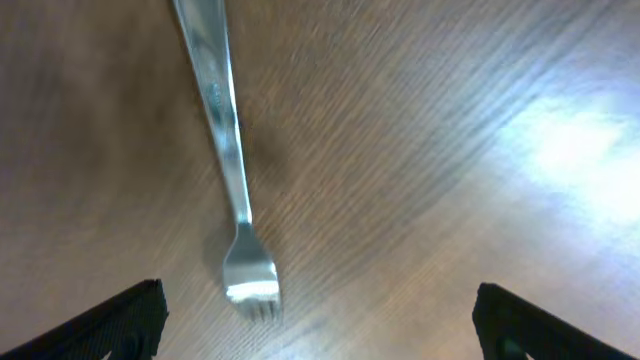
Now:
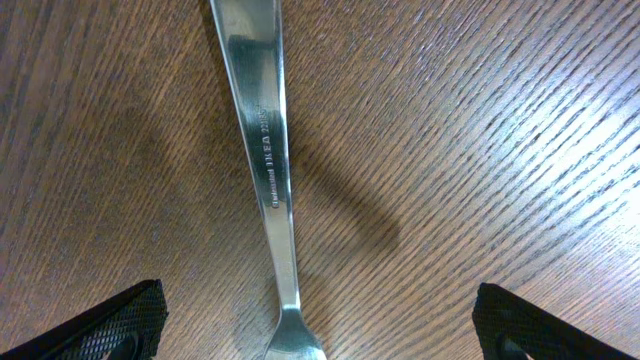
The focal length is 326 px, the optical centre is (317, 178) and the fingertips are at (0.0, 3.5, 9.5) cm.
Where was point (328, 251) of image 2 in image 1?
[273, 182]
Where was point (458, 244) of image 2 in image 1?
[377, 173]
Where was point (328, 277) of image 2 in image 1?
[275, 204]
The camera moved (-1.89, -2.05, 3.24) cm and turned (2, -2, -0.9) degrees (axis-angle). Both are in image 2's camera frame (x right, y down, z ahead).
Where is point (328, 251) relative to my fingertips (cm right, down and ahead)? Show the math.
In image 1: (273, 182)
Lens distortion: small
Without the rotation = (273, 182) rotated by (-2, 2, 0.9) degrees = (284, 193)
Parallax in y = 193 - 251 = -58 px
Pixels from centre = 193 - 178 = 15 px
Depth = (focal length * move down - pixels from centre * move ahead) / parallax = (326 * (-2.05) - 15 * 3.24) / (-58) = (-668.3 - 48.6) / (-58) = -716.9 / (-58) = 12.4 cm
Right of the camera = (x - centre x) * depth / focal length = (328 - 317) * 12.4 / 326 = 0.4 cm
Down from the camera = (y - centre y) * depth / focal length = (251 - 178) * 12.4 / 326 = 2.8 cm
Offset = (right, down, depth) - fingertips = (0.4, 2.8, 12.4) - (0.0, 3.5, 9.5) = (0.4, -0.7, 2.9) cm
Between the fingers? no
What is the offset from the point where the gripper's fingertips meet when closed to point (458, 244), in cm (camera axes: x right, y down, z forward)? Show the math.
In image 1: (377, 173)
Lens distortion: small
Without the rotation = (377, 173) rotated by (-2, 2, 0.9) degrees = (389, 185)
Parallax in x = 389 - 458 = -69 px
Pixels from centre = 389 - 317 = 72 px
Depth = (focal length * move right - pixels from centre * move ahead) / parallax = (326 * (-1.89) - 72 * 3.24) / (-69) = (-616.14 - 233.28) / (-69) = -849.42 / (-69) = 12.3 cm
Right of the camera = (x - centre x) * depth / focal length = (458 - 317) * 12.3 / 326 = 5.3 cm
Down from the camera = (y - centre y) * depth / focal length = (244 - 178) * 12.3 / 326 = 2.5 cm
Offset = (right, down, depth) - fingertips = (5.3, 2.5, 12.3) - (0.0, 3.5, 9.5) = (5.3, -1.0, 2.8) cm
Between the fingers? no
